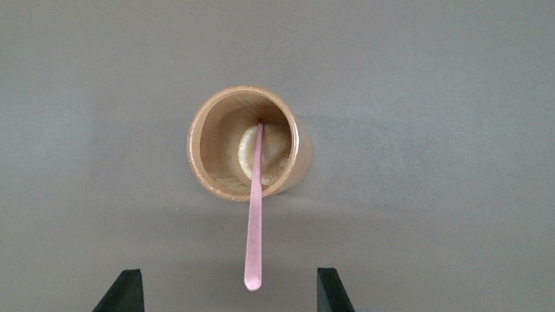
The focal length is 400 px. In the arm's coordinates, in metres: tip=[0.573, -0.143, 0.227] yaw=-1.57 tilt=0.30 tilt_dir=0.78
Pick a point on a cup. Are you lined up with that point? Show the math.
Cup: at (224, 125)
Spot straight below the gripper: (252, 261)
Offset right in the picture ≈ -0.049 m
Offset up in the picture ≈ 0.089 m
Picture right, in the arm's axes = (cos(yaw), sin(yaw)) = (cos(-1.57), sin(-1.57)) = (0.001, -1.000)
Picture up, in the arm's axes = (-sin(yaw), cos(yaw)) = (1.000, 0.001)
Move = offset right × picture right + offset up × picture up = -0.049 × (0.001, -1.000) + 0.089 × (1.000, 0.001) = (0.089, 0.049) m
Target = tip + move = (0.573, -0.143) + (0.089, 0.049) = (0.662, -0.094) m
Distance to move = √(0.089² + 0.049²) = 0.102 m
Lined up (within 0.02 m)? 0.102 ≥ 0.02, so no
